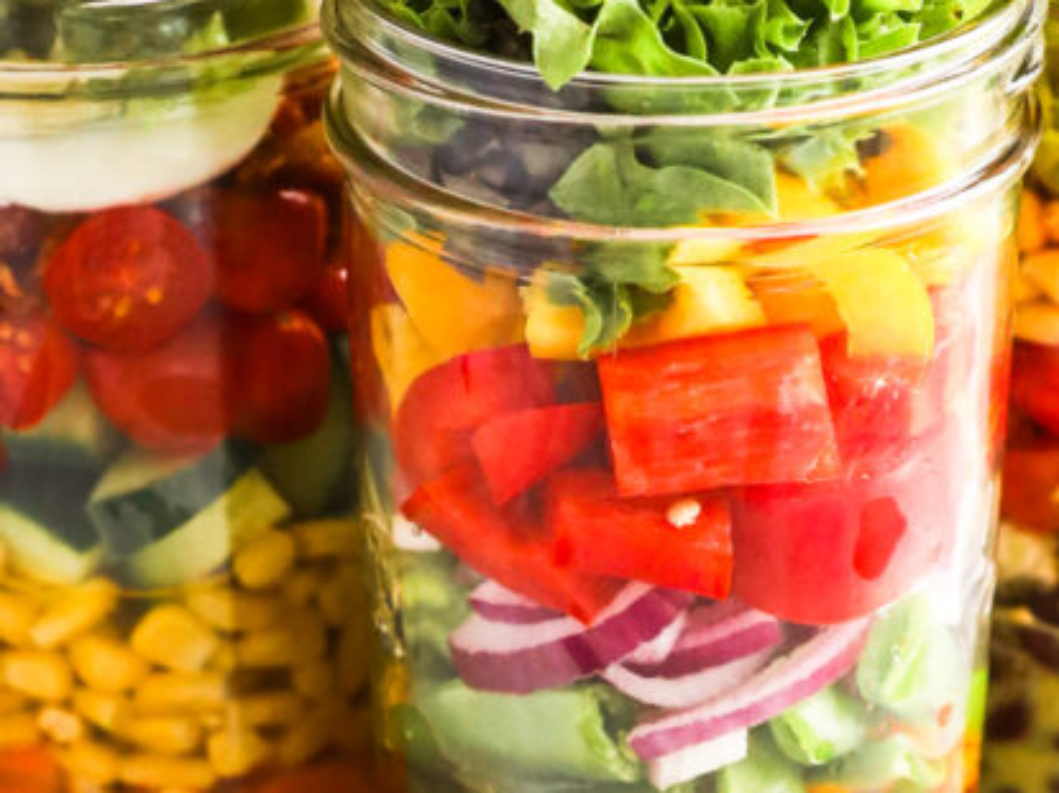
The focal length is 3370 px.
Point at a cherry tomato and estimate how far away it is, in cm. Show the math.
Position in the image: (129, 280)
Edges: (47, 292), (208, 264)
Size in pixels = √((208 − 47)² + (292 − 264)²) = 163 px
True size ≈ 2.3 cm
Depth = focal length × true size ÷ size in pixels = 3370 × 2.3 ÷ 163 = 47.6 cm
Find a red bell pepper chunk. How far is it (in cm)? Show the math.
Position in the image: (720, 413)
Edges: (610, 420), (827, 405)
Size in pixels = √((827 − 610)² + (420 − 405)²) = 218 px
True size ≈ 2.8 cm
Depth = focal length × true size ÷ size in pixels = 3370 × 2.8 ÷ 218 = 43.3 cm
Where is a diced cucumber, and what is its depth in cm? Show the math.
Position in the image: (208, 535)
Edges: (129, 581), (274, 492)
Size in pixels = √((274 − 129)² + (581 − 492)²) = 170 px
True size ≈ 2.5 cm
Depth = focal length × true size ÷ size in pixels = 3370 × 2.5 ÷ 170 = 49.6 cm
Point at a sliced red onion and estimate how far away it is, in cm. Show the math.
Position in the image: (755, 694)
Edges: (638, 755), (868, 630)
Size in pixels = √((868 − 638)² + (755 − 630)²) = 262 px
True size ≈ 3.5 cm
Depth = focal length × true size ÷ size in pixels = 3370 × 3.5 ÷ 262 = 45.0 cm
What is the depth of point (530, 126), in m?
0.426
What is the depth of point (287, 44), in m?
0.481
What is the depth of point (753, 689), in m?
0.448
